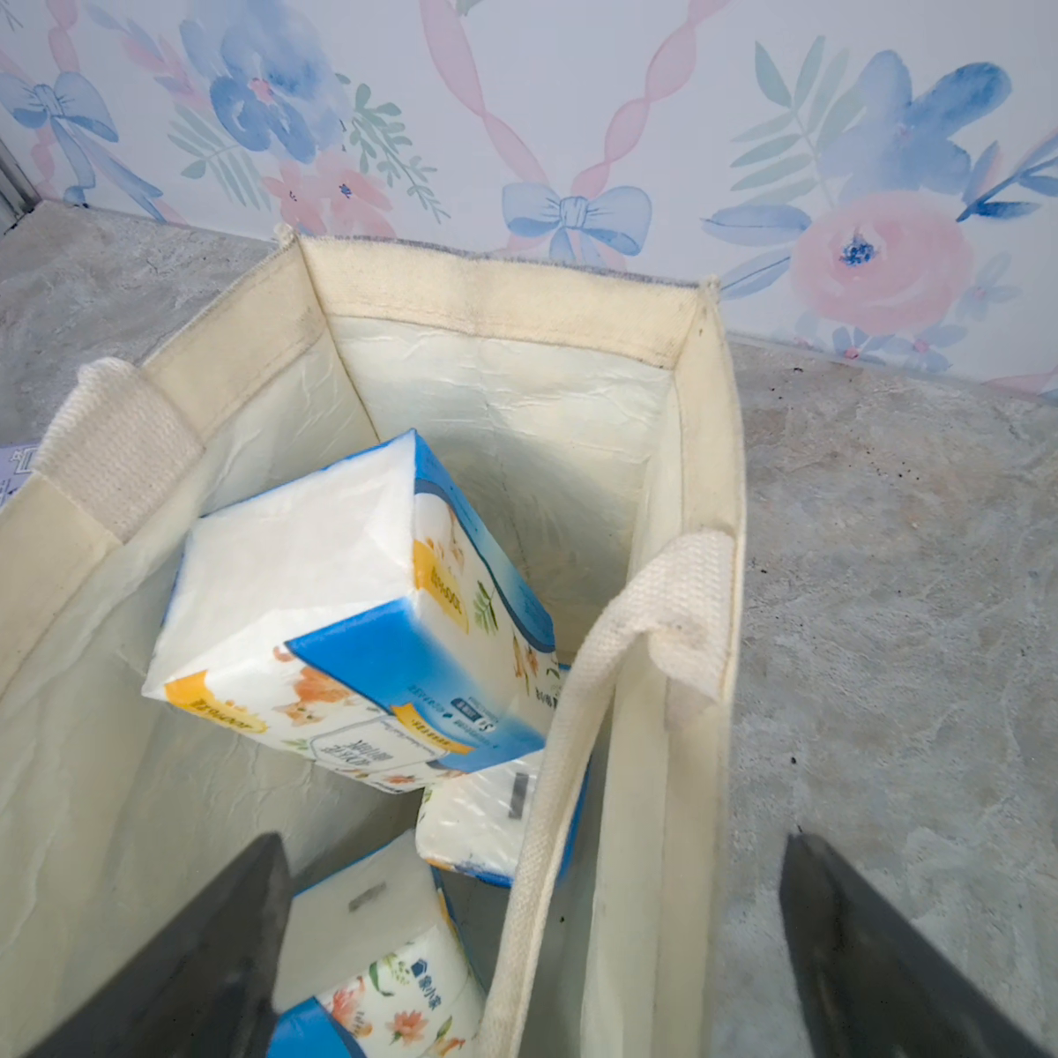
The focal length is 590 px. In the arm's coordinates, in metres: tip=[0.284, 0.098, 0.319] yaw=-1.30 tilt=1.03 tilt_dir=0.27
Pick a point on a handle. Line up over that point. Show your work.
Handle: at (663, 596)
Going straight down, the gripper lands at: (551, 882)
Offset right in the picture ≈ 0.027 m
Offset up in the picture ≈ 0.056 m
Picture right, in the arm's axes = (cos(yaw), sin(yaw)) = (cos(-1.30), sin(-1.30)) = (0.267, -0.964)
Picture up, in the arm's axes = (-sin(yaw), cos(yaw)) = (0.964, 0.267)
Move = offset right * picture right + offset up * picture up = 0.027 * (0.267, -0.964) + 0.056 * (0.964, 0.267) = (0.061, -0.011) m
New position = tip + move = (0.284, 0.098) + (0.061, -0.011) = (0.345, 0.087) m
Length of the move = sqrt(0.061^2 + (-0.011)^2) = 0.062 m
Already lined up (within 0.02 m)? 0.062 >= 0.02, so no
